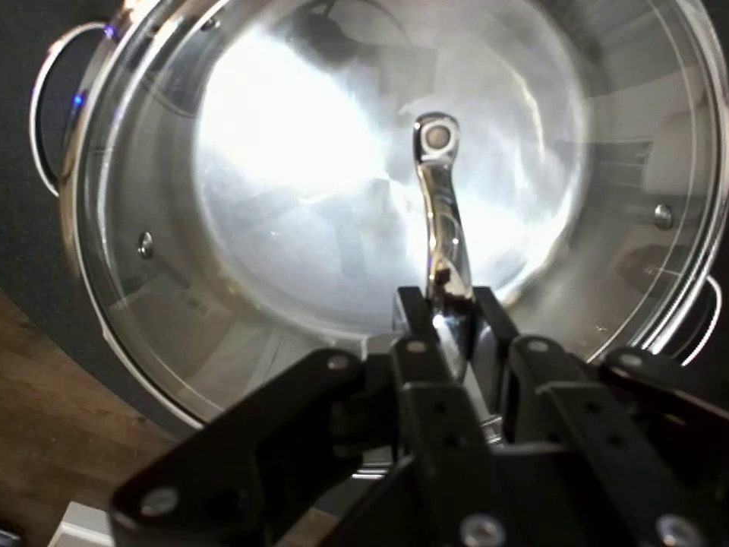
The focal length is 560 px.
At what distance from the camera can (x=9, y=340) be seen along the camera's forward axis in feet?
3.839

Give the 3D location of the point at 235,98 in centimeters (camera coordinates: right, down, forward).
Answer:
(-6.8, -9.2, 29.0)

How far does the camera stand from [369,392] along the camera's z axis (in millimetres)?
120

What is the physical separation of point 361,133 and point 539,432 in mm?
228

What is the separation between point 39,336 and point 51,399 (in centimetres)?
16.9

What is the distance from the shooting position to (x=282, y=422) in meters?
0.100

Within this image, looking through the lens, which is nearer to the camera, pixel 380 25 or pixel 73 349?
pixel 380 25

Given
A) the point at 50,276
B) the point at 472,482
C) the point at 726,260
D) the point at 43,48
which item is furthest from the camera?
the point at 726,260

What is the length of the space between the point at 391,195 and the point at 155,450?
1233 millimetres

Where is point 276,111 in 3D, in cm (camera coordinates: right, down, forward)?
(-4.7, -8.7, 29.7)

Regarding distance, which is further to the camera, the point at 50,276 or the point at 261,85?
the point at 50,276

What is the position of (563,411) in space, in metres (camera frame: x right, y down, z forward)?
(0.035, 0.024, 0.098)

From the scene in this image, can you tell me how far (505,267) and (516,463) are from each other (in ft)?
0.872

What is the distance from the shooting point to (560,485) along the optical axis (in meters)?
0.089

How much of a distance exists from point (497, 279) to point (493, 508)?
0.289 meters

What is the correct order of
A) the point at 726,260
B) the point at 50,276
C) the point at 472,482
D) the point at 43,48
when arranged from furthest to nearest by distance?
the point at 726,260 → the point at 50,276 → the point at 43,48 → the point at 472,482

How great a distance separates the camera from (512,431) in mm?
130

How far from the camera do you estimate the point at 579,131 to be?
0.307 metres

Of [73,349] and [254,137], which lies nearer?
[254,137]

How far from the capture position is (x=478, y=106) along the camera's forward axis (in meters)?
0.307

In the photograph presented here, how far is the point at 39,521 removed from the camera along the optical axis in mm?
1424

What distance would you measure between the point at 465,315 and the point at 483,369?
1.9 centimetres

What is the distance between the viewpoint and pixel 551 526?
0.265 ft
